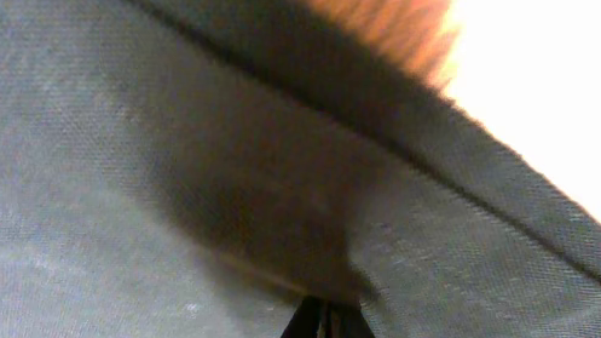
At what distance from the camera does point (217, 56) appear?
=> 6.3 centimetres
What's the as-the-crow-flies distance from point (464, 281) to point (97, 148)?
=> 7.8 centimetres
For this image, determine the depth of point (48, 223).
=> 8.9 centimetres
For this image, determine the depth of point (97, 148).
=> 7.5 centimetres
How far off is point (48, 223) from point (146, 36)?
=> 5.2 centimetres
Give the depth of point (464, 281) relative to the camera.
=> 8.2 centimetres
